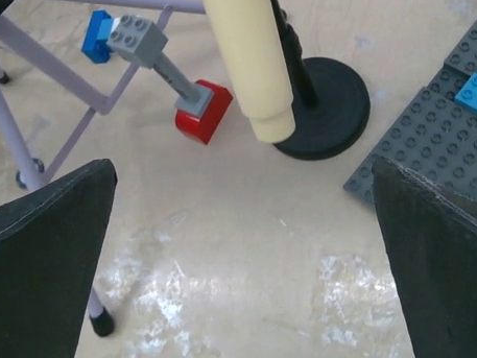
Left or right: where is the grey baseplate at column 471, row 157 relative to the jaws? right
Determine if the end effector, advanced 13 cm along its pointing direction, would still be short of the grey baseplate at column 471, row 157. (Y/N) Y
